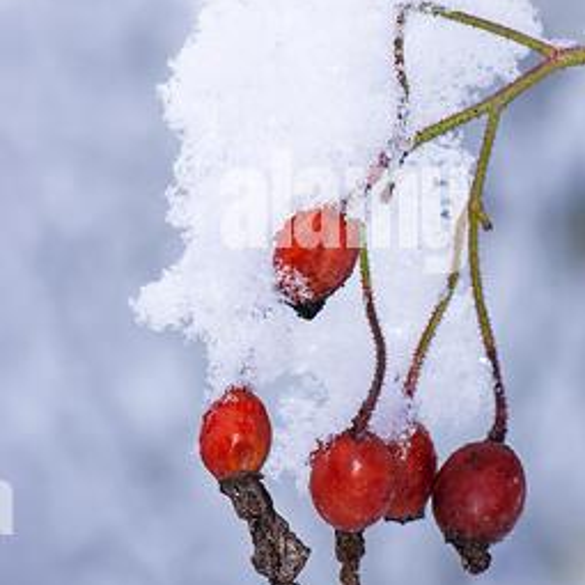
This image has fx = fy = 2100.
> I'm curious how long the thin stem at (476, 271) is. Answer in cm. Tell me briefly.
4.0 centimetres.
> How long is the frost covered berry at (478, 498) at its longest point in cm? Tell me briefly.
That's around 1.5 centimetres.
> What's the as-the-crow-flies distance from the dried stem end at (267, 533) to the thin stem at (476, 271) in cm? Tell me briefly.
It comes to 4.0 centimetres.
